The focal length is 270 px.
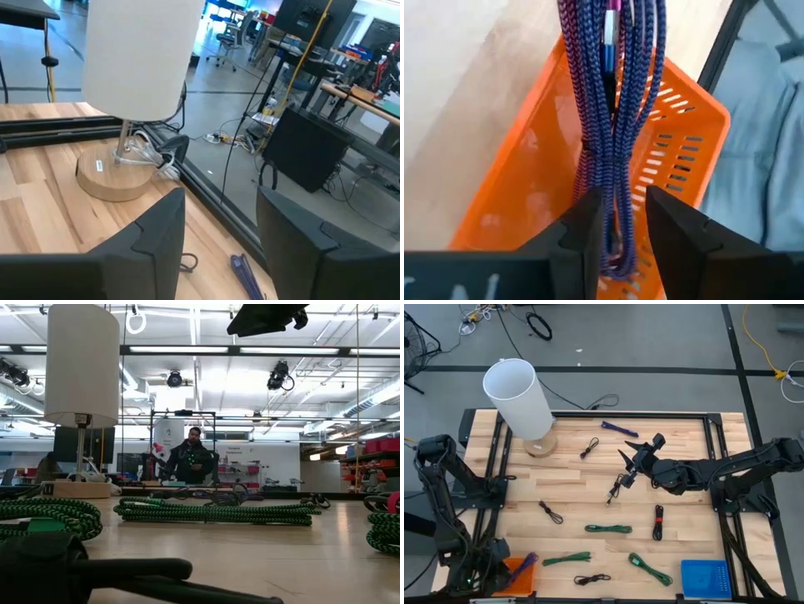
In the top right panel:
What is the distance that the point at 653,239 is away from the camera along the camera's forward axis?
0.10 metres

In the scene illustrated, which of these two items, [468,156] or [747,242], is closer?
[747,242]

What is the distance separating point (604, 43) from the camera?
10.2 centimetres

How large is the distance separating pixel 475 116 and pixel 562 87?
0.06 m

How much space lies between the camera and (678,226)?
0.239 ft

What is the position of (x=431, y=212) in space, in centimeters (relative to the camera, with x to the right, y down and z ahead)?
(-10.0, 3.7, 15.4)

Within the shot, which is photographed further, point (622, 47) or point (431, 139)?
point (431, 139)

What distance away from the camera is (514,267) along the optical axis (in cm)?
3.5

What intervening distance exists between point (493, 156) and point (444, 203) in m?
0.04

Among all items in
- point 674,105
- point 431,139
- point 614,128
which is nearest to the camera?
point 614,128

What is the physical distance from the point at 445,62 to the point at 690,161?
157 mm

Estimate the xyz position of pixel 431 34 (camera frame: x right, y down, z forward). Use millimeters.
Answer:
(-96, -64, 147)

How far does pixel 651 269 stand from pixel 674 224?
9.7 centimetres

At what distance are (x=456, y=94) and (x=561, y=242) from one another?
0.434 feet

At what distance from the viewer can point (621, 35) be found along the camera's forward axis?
0.10 m

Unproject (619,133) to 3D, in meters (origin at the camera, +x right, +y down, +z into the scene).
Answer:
(0.006, -0.007, 0.110)

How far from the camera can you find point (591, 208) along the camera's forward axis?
0.08m

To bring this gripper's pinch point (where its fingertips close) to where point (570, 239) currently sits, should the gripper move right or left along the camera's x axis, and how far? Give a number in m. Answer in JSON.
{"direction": "left", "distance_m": 0.017}

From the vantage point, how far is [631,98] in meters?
0.11

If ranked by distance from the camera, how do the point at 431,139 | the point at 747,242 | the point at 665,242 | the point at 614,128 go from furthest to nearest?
the point at 431,139 > the point at 614,128 > the point at 665,242 > the point at 747,242

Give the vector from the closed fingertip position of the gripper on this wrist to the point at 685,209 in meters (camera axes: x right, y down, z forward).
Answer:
(0.015, -0.002, -0.028)

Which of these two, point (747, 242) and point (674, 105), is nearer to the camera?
point (747, 242)

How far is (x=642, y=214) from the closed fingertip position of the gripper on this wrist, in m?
0.07

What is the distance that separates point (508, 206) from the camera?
17.3 cm

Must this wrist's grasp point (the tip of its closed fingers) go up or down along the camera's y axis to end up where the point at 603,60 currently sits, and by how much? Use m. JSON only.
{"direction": "up", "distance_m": 0.054}

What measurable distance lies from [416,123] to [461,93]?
2.9cm

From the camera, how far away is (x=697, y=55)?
0.25m
